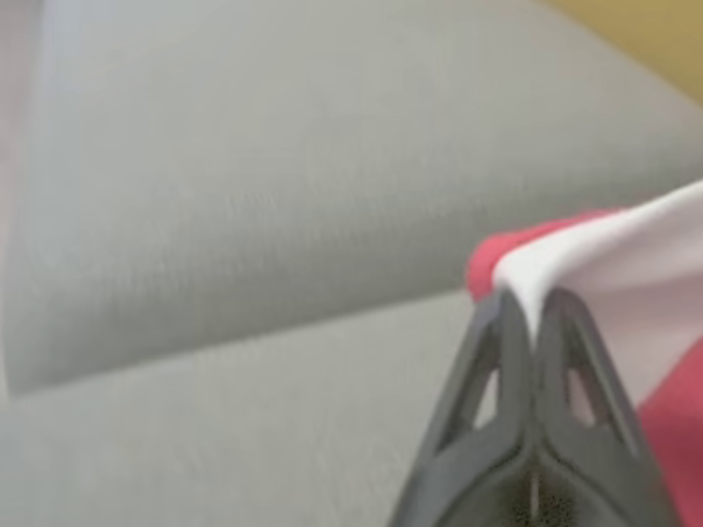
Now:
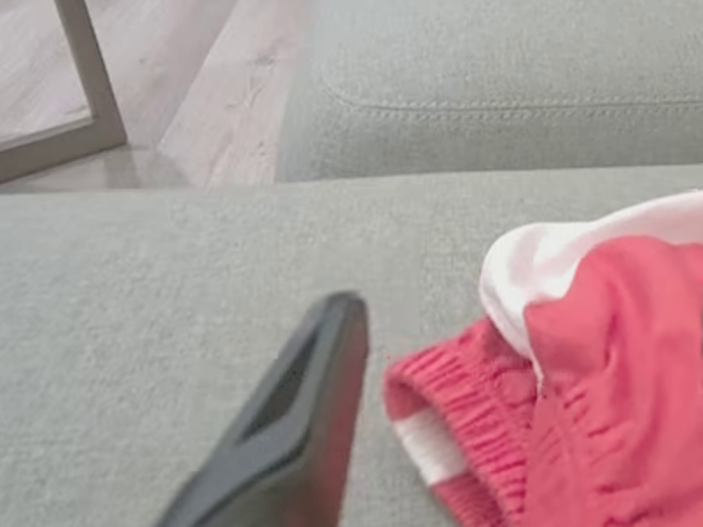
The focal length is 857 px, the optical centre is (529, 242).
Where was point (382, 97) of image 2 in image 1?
[107, 267]
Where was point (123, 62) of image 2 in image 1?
out of view
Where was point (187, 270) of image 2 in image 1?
out of view
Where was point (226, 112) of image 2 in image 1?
out of view
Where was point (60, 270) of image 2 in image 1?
out of view
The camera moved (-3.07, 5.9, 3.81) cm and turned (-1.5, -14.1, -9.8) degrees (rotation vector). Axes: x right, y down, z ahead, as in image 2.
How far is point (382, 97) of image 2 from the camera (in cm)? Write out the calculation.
Match in image 1: (107, 267)
Lens distortion: small
Corrected for the turn = (107, 267) rotated by (1.5, 14.1, 9.8) degrees = (348, 194)
Parallax in y = 194 - 97 = 97 px
Pixels from centre = 194 - 242 = -48 px
Depth = (focal length * move down - pixels from centre * move ahead) / parallax = (857 * 5.9 - (-48) * 3.81) / 97 = (5056.3 - (-182.88)) / 97 = 5239.18 / 97 = 54.0 cm
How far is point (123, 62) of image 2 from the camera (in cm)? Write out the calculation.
Match in image 1: out of view, so can't triangulate
Depth by eye: about 143.5 cm
